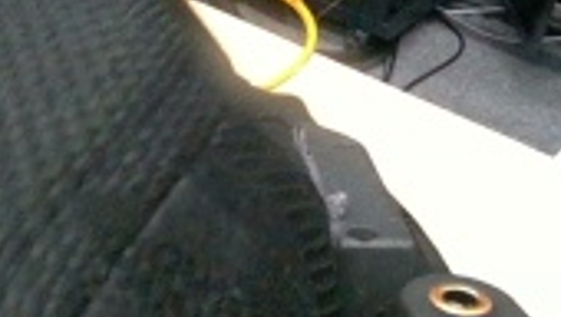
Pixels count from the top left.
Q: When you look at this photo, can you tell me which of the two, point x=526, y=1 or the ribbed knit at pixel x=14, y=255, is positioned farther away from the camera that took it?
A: point x=526, y=1
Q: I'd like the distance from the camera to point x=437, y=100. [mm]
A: 1798mm
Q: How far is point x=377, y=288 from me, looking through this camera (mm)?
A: 86mm
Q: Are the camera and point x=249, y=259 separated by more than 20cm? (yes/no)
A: no
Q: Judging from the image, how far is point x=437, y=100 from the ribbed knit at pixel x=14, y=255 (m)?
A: 1.792m
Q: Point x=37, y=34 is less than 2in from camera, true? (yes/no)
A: no
